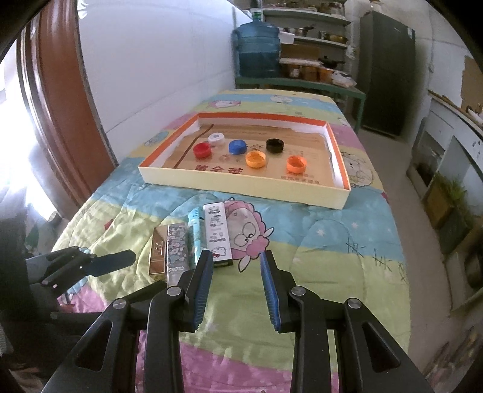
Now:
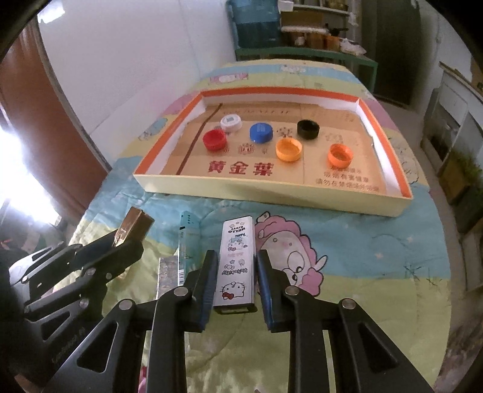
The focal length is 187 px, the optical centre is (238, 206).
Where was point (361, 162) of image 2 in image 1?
[316, 170]
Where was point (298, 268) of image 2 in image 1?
[250, 234]
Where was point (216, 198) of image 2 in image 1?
[197, 189]
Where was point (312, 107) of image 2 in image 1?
[287, 131]
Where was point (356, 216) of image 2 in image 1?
[303, 205]
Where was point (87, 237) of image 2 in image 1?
[93, 211]
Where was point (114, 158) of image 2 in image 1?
[122, 157]
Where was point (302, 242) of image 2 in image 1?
[255, 216]
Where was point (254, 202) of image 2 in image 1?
[225, 192]
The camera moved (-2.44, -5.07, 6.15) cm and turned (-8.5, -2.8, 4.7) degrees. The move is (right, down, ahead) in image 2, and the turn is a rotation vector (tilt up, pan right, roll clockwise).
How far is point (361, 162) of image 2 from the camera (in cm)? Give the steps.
Same point in image 1: (316, 170)
Lens distortion: too large to triangulate
Depth by eye ≈ 18.8 cm
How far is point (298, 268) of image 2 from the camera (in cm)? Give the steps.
Same point in image 1: (250, 234)
Lens distortion: too large to triangulate
Depth by eye ≈ 13.9 cm
